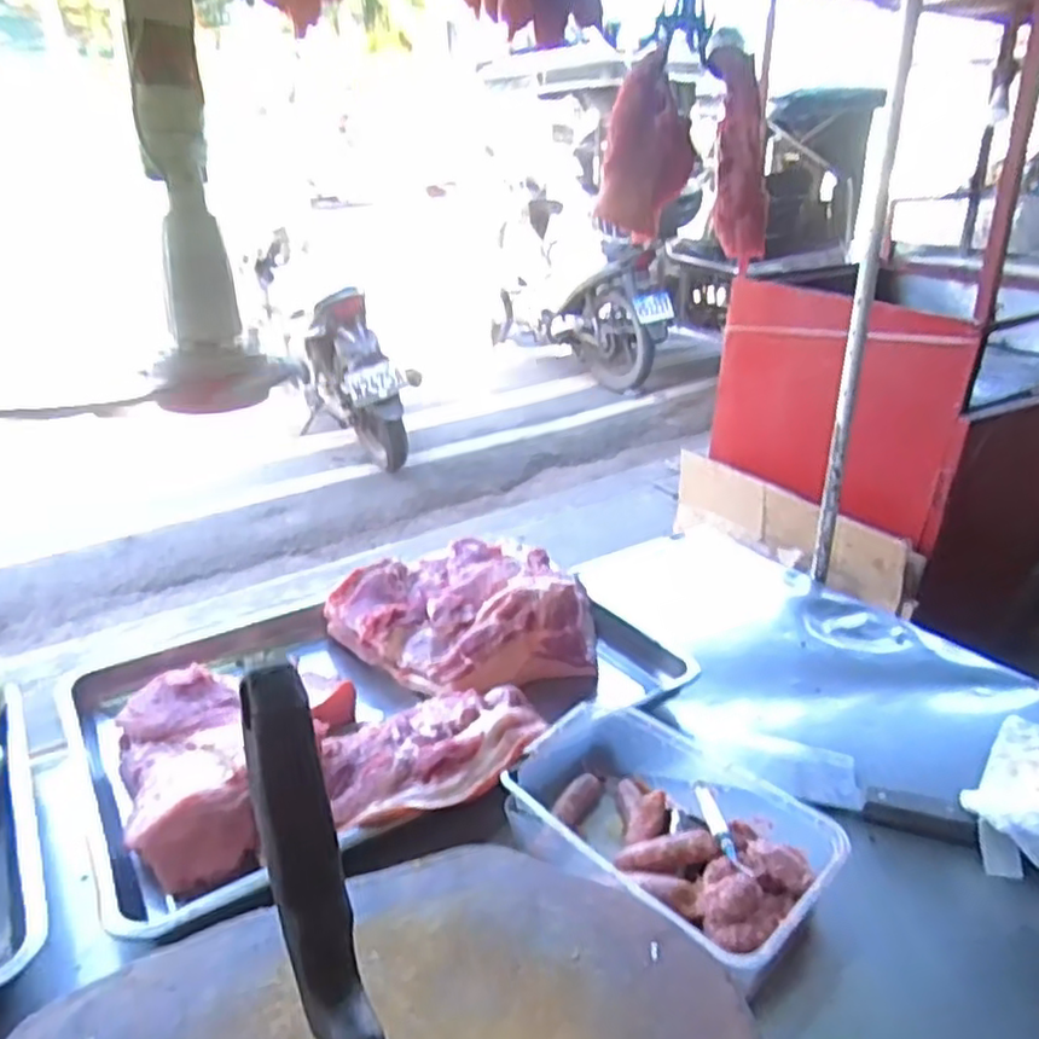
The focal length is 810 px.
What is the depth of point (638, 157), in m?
0.75
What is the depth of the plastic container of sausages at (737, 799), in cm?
65.5
